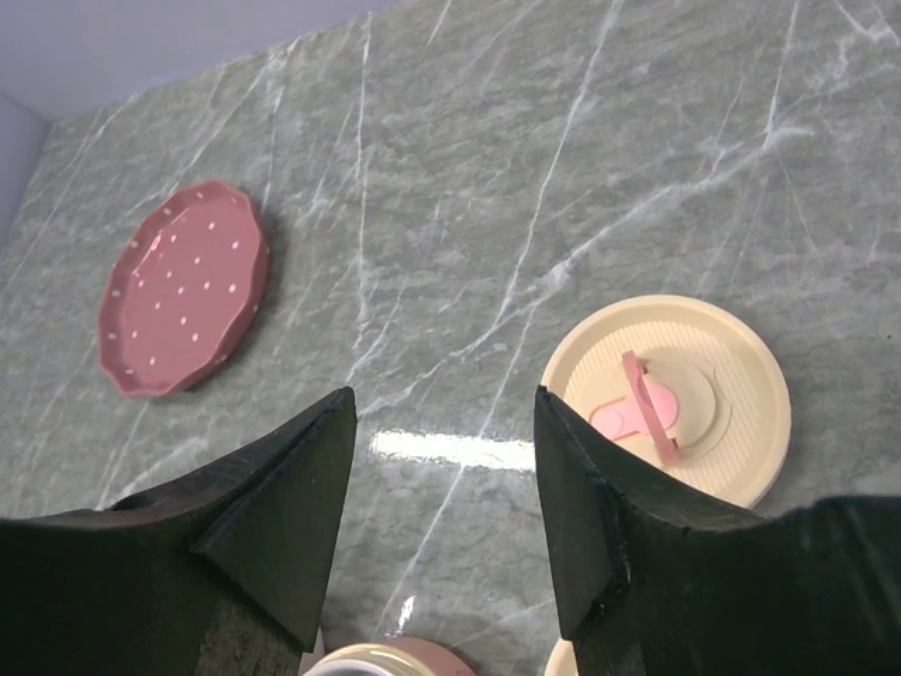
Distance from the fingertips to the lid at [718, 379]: 16.6 centimetres.
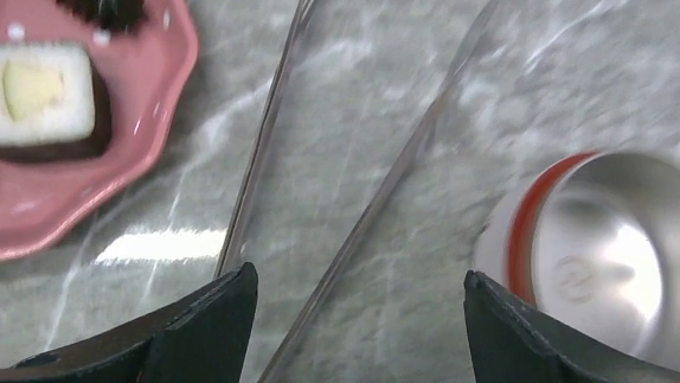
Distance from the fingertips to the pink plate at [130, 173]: 10.2 centimetres.
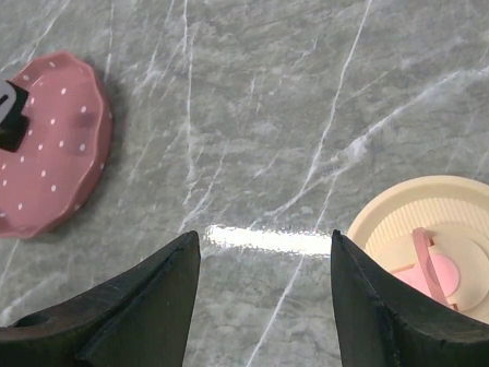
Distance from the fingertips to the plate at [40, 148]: 38.2 centimetres.
